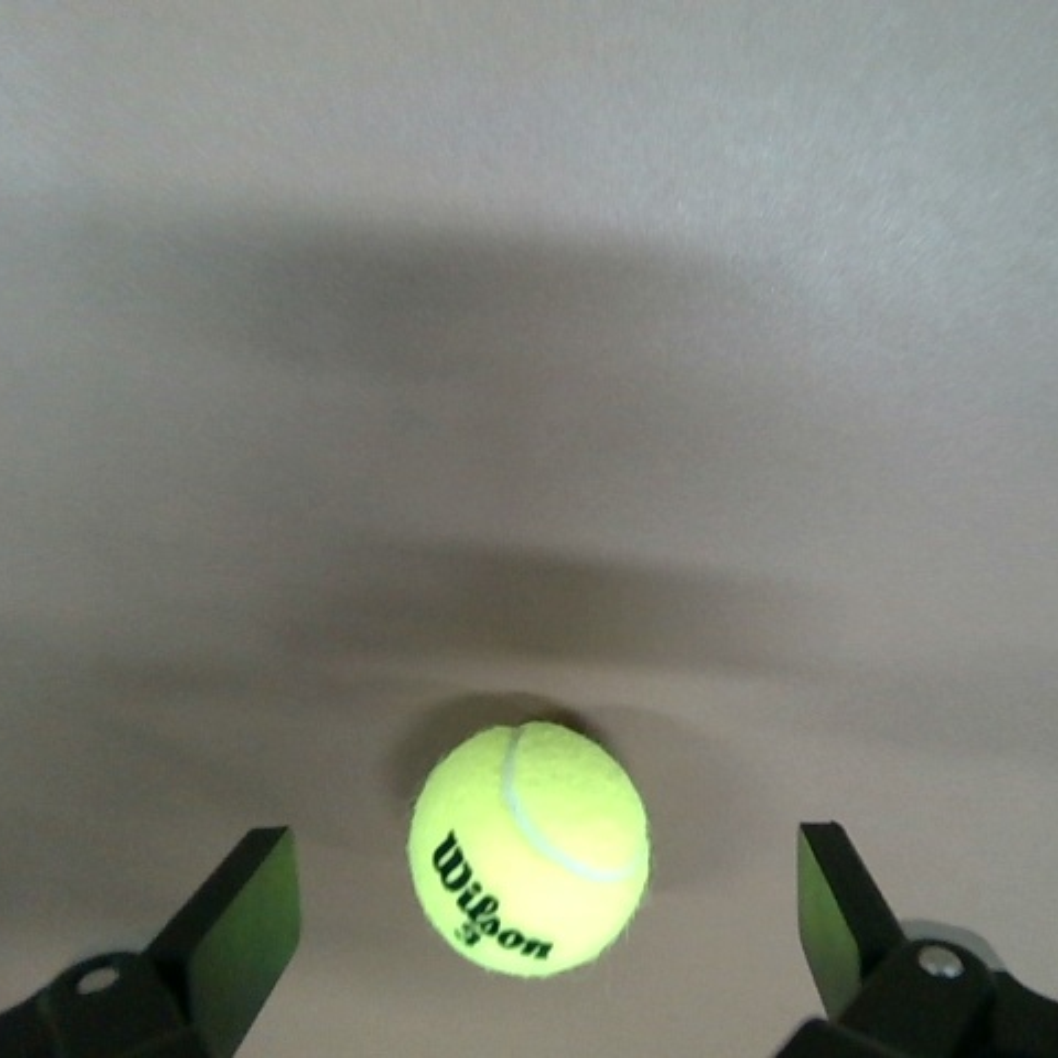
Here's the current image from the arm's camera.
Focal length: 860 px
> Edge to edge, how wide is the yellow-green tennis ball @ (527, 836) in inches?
2.5 inches
